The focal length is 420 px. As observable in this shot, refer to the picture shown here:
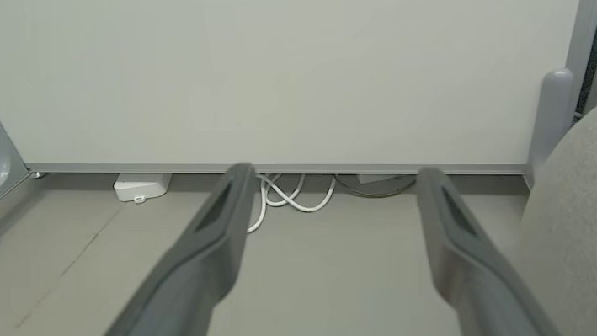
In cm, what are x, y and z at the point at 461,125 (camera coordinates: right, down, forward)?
(24.5, -6.5, 60.3)

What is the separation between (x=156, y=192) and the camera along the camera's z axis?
2.697ft

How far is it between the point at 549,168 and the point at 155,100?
1.909ft

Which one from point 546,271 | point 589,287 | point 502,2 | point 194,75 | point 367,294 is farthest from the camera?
point 194,75

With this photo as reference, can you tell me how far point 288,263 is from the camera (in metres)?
0.640

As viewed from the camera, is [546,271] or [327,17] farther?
[327,17]

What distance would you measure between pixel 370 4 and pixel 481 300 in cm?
51.8

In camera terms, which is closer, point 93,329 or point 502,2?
point 502,2

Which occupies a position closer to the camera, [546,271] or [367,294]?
[546,271]

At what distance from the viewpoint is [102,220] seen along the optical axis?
31.13 inches

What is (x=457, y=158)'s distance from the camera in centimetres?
63.9

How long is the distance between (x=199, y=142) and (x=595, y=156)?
59.5 centimetres

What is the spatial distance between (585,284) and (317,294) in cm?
39.7

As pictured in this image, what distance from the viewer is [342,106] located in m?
0.624

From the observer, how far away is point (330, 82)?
0.604 m

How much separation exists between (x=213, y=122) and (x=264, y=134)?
8.6 cm

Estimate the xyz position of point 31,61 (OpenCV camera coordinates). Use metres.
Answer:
(-0.429, -0.171, 0.692)

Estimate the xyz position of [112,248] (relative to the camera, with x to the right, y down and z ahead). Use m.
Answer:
(-0.310, 0.135, 0.722)

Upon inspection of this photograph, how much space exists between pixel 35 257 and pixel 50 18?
1.292ft

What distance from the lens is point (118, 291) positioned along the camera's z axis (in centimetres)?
64.6

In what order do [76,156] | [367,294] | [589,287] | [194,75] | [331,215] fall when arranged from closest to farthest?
1. [589,287]
2. [367,294]
3. [194,75]
4. [331,215]
5. [76,156]

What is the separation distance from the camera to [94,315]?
617 mm

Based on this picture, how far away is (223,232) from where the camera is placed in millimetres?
87
